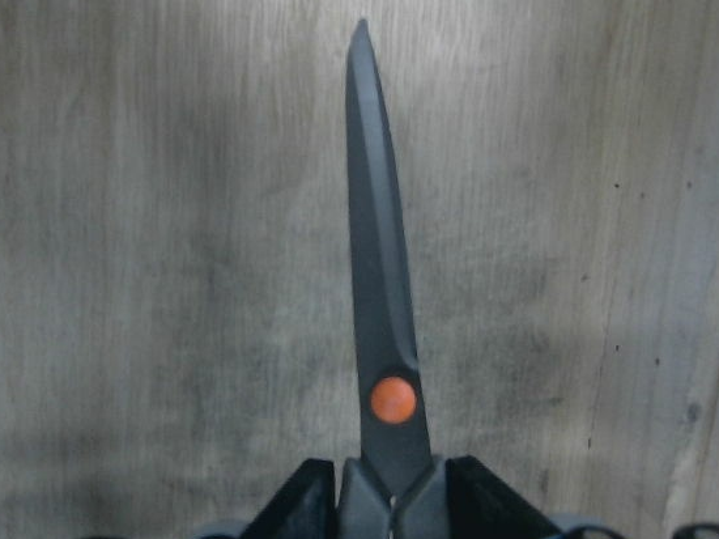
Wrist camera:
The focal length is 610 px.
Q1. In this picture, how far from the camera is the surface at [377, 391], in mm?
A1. The range from the camera to the surface at [377, 391] is 149 mm.

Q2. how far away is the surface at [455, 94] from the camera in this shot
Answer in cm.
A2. The distance between the lens and the surface at [455, 94] is 17.1 cm.

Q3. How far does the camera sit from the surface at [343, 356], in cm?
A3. The range from the camera to the surface at [343, 356] is 18.2 cm.

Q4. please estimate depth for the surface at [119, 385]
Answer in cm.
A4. From the viewpoint of this photo, the surface at [119, 385] is 16.8 cm away.

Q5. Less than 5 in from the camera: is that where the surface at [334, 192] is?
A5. no

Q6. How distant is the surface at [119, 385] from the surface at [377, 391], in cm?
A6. Going straight from the surface at [377, 391] to the surface at [119, 385] covers 7.4 cm.

